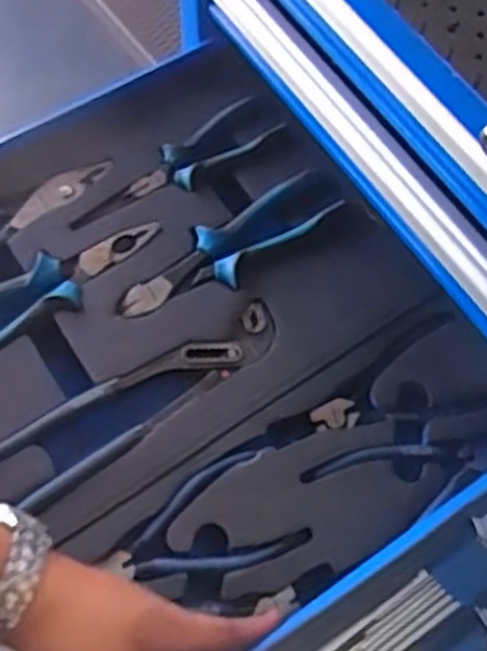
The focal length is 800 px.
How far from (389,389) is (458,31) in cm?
27.4

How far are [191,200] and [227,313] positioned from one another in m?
0.104

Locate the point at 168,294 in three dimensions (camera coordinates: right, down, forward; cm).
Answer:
(-5.7, -2.4, 61.4)

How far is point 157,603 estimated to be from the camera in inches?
18.04

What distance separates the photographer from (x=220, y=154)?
2.167 feet

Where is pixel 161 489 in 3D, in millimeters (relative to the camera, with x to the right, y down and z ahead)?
(-56, 111, 560)

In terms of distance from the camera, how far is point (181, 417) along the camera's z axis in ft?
1.901

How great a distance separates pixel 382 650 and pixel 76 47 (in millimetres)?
1540

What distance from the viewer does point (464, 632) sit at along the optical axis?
1.652ft

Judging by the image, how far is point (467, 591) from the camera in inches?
20.13

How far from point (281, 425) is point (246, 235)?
153 mm

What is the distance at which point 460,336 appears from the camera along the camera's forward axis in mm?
612

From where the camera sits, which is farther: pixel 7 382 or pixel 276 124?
pixel 276 124

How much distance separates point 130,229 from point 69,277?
6.1cm

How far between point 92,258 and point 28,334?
3.00 inches

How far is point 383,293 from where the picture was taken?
0.619 m

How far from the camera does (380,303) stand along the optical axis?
61.6 cm

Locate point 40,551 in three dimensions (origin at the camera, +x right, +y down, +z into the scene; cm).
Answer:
(-10.7, 11.9, 43.9)

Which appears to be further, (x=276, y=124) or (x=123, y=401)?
(x=276, y=124)

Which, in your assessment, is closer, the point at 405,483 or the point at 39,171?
the point at 405,483

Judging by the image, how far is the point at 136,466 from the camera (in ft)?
1.853
